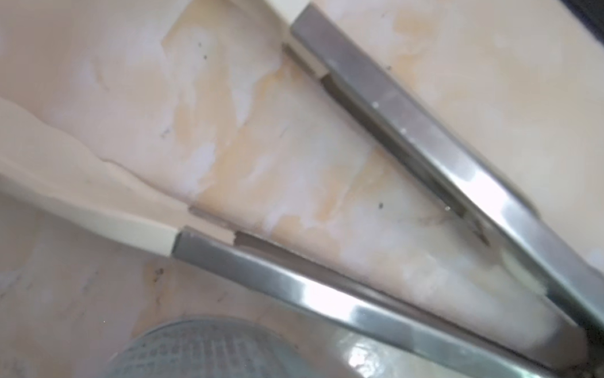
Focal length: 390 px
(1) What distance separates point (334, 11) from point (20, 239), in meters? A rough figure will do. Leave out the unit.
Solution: 0.10
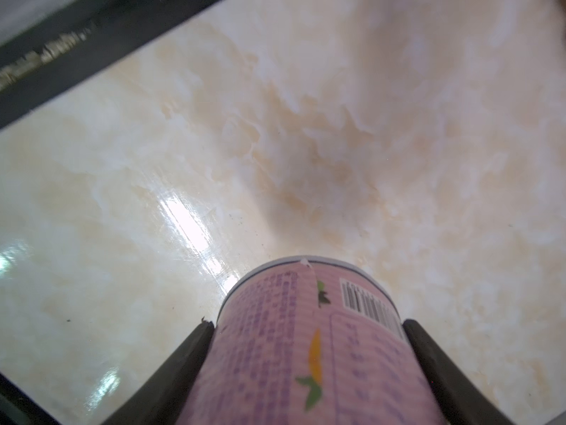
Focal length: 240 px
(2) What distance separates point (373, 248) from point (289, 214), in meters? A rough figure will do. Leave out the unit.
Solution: 0.06
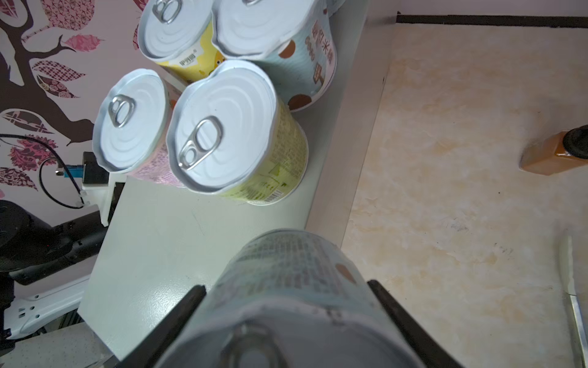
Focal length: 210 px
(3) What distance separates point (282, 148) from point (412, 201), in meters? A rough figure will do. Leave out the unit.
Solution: 0.42
